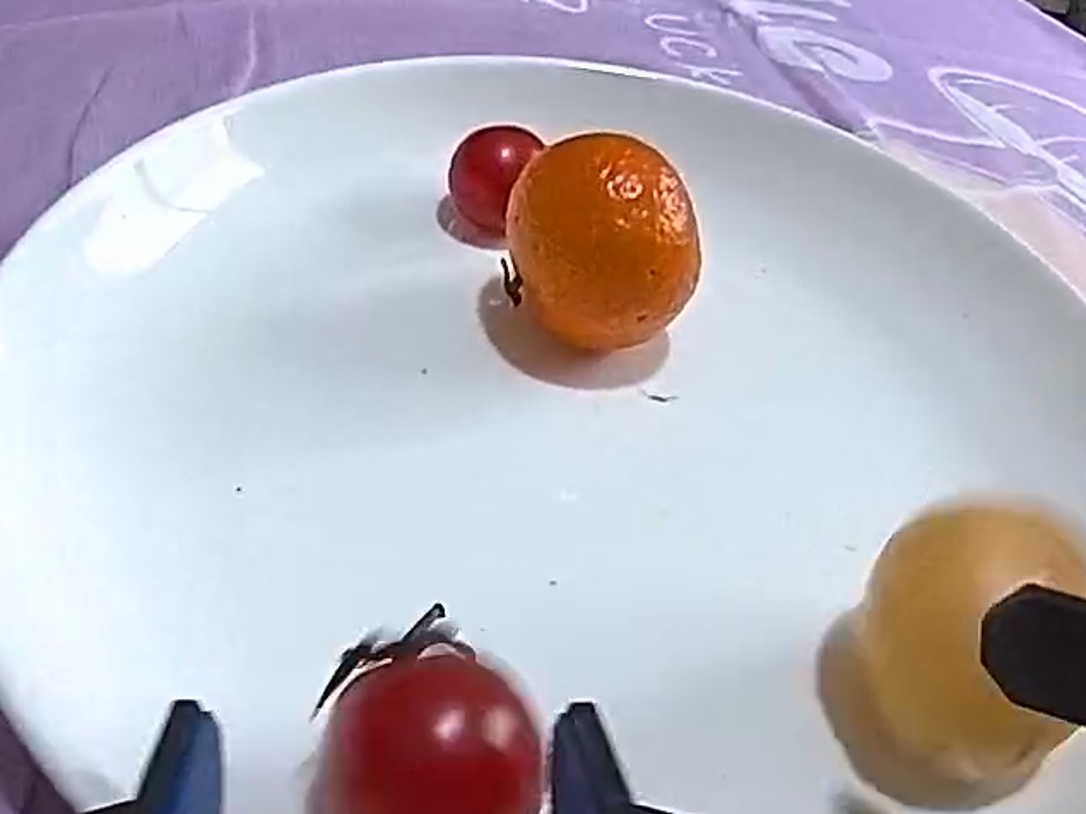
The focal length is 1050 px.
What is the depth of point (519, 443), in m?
0.217
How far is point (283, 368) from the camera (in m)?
0.229
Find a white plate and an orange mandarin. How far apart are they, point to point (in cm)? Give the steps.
White plate: at (212, 395), depth ≈ 22.0 cm
Orange mandarin: at (601, 236), depth ≈ 21.1 cm
Gap across the image ≈ 8.7 cm
Depth gap = 22.0 − 21.1 = 0.9 cm
Distance = √(gap across the image² + depth gap²) = √(8.7² + 0.9²) = 8.7 cm
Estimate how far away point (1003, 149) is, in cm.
36.3
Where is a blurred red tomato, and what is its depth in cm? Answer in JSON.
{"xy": [433, 773], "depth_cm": 13.6}
